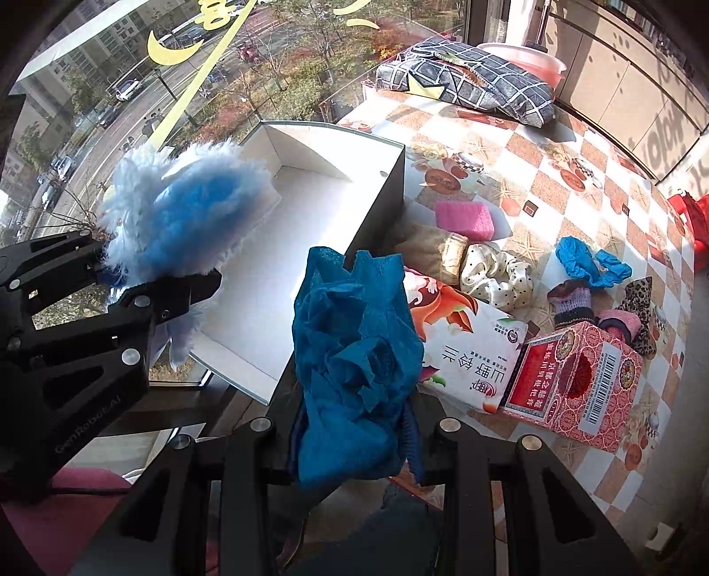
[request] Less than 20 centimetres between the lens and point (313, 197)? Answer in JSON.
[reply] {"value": false}
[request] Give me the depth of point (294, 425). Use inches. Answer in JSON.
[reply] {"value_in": 3.2}
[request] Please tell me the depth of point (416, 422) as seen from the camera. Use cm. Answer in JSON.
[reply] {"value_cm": 8.0}
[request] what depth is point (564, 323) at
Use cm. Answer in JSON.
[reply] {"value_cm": 24.8}
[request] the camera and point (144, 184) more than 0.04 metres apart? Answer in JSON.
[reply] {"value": true}
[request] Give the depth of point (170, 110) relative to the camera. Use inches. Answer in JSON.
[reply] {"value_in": 9.4}
